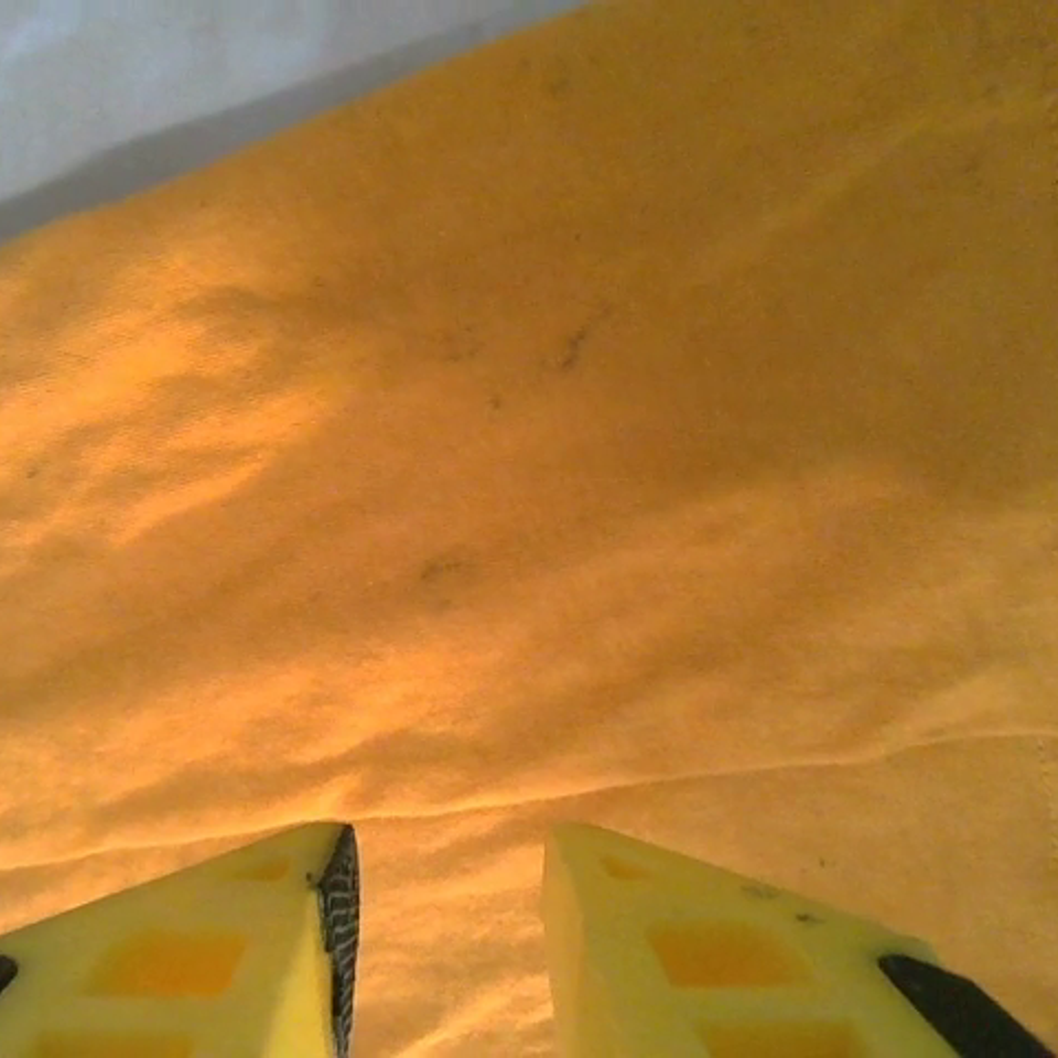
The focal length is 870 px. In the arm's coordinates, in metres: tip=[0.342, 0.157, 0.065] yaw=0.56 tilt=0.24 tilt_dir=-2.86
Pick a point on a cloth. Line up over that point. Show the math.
Cloth: at (616, 430)
Spot straight below the gripper: (522, 634)
Error right in the image ≈ 0.012 m
Error up in the image ≈ 0.035 m
Image right, in the arm's axes = (cos(yaw), sin(yaw)) = (cos(0.56), sin(0.56)) = (0.847, 0.531)
Image up, in the arm's axes = (-sin(yaw), cos(yaw)) = (-0.531, 0.847)
Move = error right * image right + error up * image up = 0.012 * (0.847, 0.531) + 0.035 * (-0.531, 0.847) = (-0.008, 0.036) m
Target = tip + move = (0.342, 0.157) + (-0.008, 0.036) = (0.334, 0.193) m
Length of the move = sqrt((-0.008)^2 + 0.036^2) = 0.037 m
Lined up to begin with (within 0.02 m)? 0.037 >= 0.02, so no
